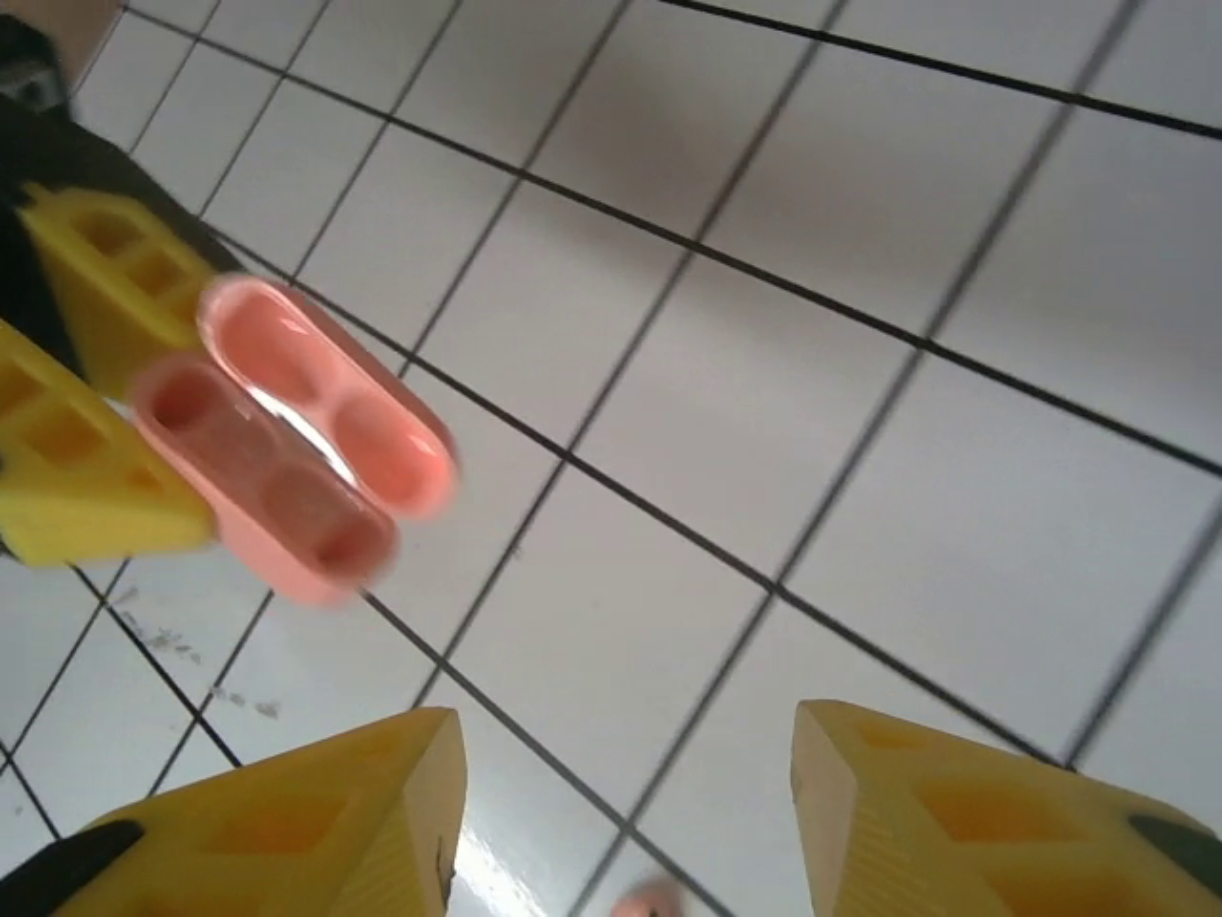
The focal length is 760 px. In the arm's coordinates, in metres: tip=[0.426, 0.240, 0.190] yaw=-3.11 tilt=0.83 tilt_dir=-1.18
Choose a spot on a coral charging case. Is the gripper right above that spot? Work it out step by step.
Coral charging case: at (316, 533)
Going straight down, the gripper lands at: (820, 712)
Error right in the picture ≈ -0.073 m
Error up in the picture ≈ 0.037 m
Picture right, in the arm's axes = (cos(yaw), sin(yaw)) = (cos(-3.11), sin(-3.11)) = (-1.000, -0.032)
Picture up, in the arm's axes = (-sin(yaw), cos(yaw)) = (0.032, -1.000)
Move = error right × picture right + error up × picture up = -0.073 × (-1.000, -0.032) + 0.037 × (0.032, -1.000) = (0.074, -0.035) m
Goal = tip + move = (0.426, 0.240) + (0.074, -0.035) = (0.500, 0.205) m
Length of the move = √(0.074² + (-0.035)²) = 0.082 m
Lined up (within 0.02 m)? 0.082 ≥ 0.02, so no
